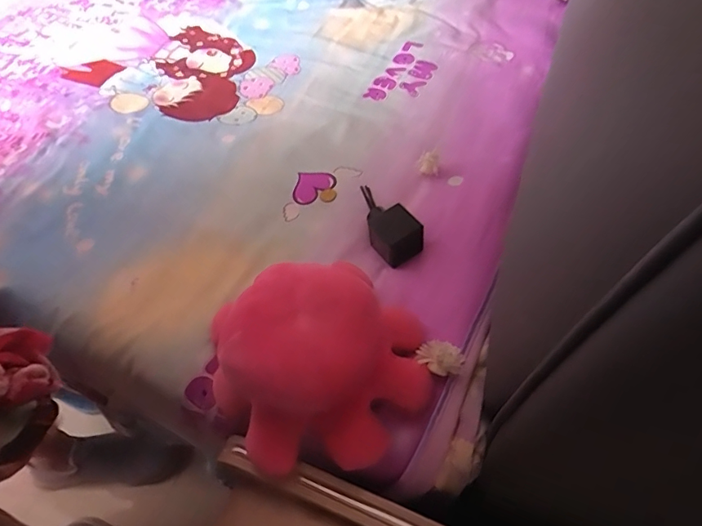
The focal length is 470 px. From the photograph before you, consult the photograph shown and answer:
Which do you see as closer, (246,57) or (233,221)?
(233,221)

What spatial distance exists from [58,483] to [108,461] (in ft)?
0.340

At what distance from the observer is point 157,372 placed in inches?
18.18

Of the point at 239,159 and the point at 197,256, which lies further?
the point at 239,159

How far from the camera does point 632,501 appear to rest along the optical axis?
370mm

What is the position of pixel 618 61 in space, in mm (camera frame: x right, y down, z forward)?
(316, -238, 553)

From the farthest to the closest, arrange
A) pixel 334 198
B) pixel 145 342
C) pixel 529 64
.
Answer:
pixel 529 64 > pixel 334 198 > pixel 145 342

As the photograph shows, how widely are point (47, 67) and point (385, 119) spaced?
1.825 feet

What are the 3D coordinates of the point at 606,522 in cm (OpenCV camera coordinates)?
(21.0, 21.2, 38.3)

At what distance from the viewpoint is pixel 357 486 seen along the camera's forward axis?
0.389 metres

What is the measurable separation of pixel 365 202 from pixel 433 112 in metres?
0.219

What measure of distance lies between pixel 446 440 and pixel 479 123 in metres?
0.456

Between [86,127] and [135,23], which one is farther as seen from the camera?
[135,23]

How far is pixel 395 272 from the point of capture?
519mm

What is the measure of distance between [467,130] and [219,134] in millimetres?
350

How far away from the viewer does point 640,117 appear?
61.9 cm

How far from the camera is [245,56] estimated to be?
78.7cm

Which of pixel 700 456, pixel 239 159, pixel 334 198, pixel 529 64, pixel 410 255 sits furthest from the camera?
pixel 529 64

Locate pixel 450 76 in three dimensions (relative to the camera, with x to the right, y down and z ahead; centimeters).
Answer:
(16.0, -29.8, 74.6)

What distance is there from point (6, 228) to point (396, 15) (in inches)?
27.59

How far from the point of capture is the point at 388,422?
1.290 feet

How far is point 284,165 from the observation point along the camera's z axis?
62.7 centimetres

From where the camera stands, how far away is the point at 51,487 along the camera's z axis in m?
0.820
